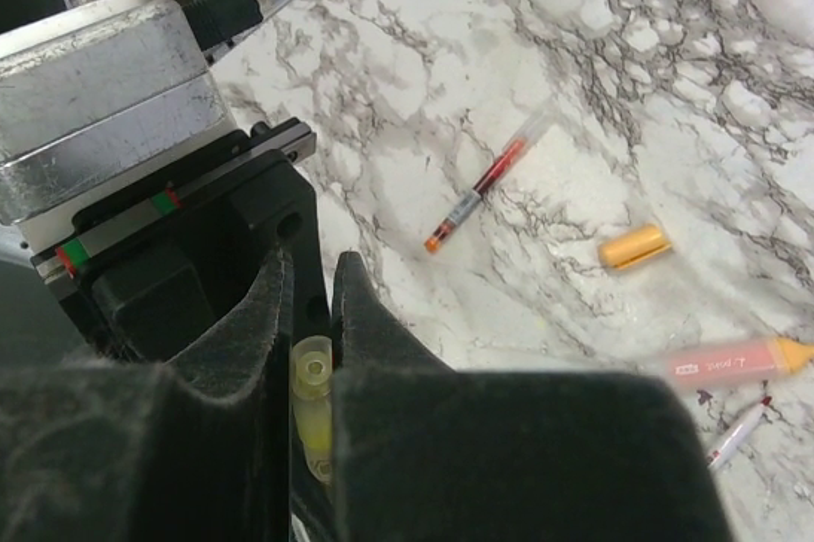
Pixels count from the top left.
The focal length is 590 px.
Would it be wrong to say the gripper is to the left of the yellow-orange cap at pixel (639,244) in the wrist camera image?
(A) yes (B) no
Answer:
(B) no
With 12 o'clock as straight ahead, which is closer to the direction of the yellow-orange cap at pixel (639,244) for a viewer at the camera looking where it looks: 9 o'clock or 3 o'clock?
(A) 9 o'clock (B) 3 o'clock
Answer:
(B) 3 o'clock
